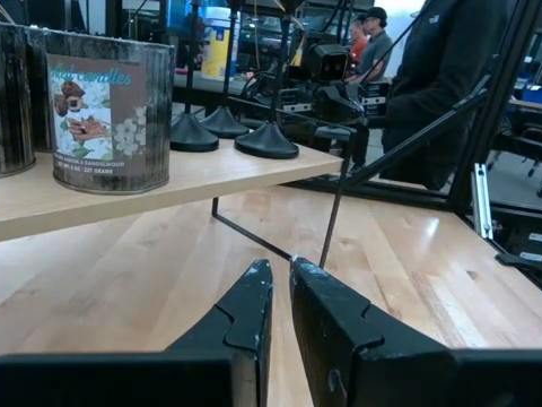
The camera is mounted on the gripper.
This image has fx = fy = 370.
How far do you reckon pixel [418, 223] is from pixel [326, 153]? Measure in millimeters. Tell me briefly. Pixel [418, 223] and pixel [326, 153] sit about 343 millimeters from each other.
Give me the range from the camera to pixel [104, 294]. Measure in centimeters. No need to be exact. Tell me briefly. The distance from the camera to pixel [104, 294] is 35 centimeters.
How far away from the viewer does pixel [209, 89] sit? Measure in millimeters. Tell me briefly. The distance from the camera to pixel [209, 89] is 1018 millimeters.
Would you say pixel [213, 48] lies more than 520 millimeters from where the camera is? Yes.
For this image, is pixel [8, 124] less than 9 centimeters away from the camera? No.
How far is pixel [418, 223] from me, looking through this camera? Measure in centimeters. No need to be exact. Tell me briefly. The camera is separated from pixel [418, 223] by 68 centimeters.
